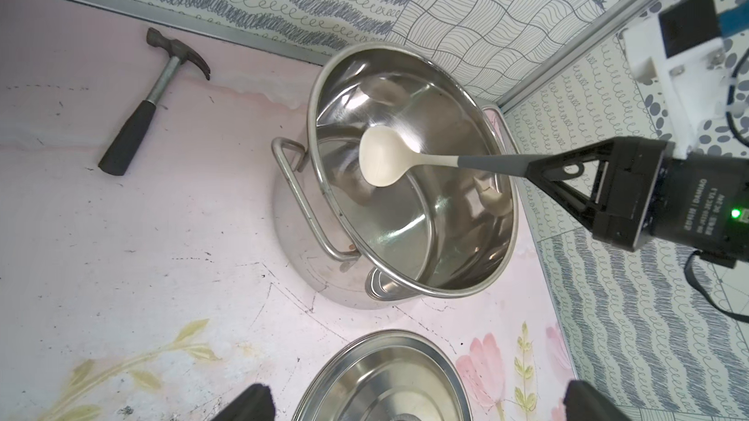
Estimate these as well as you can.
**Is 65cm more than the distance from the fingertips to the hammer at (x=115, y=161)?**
yes

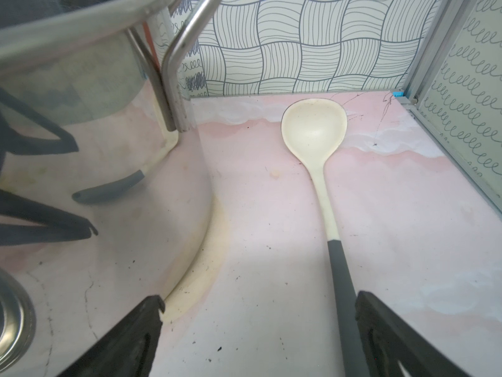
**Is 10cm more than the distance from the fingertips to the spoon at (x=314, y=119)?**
no

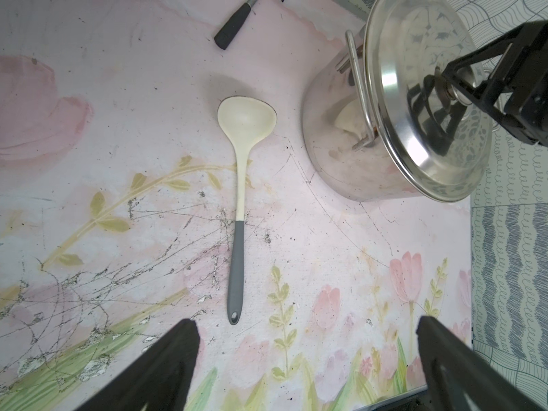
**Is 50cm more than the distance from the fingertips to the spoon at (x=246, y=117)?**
yes

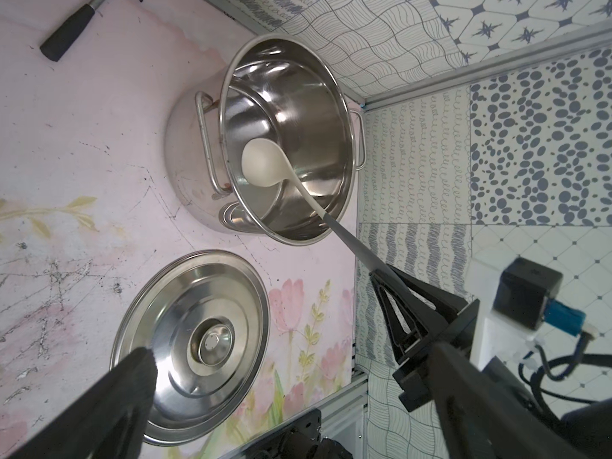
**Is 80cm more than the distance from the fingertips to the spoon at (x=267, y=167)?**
yes

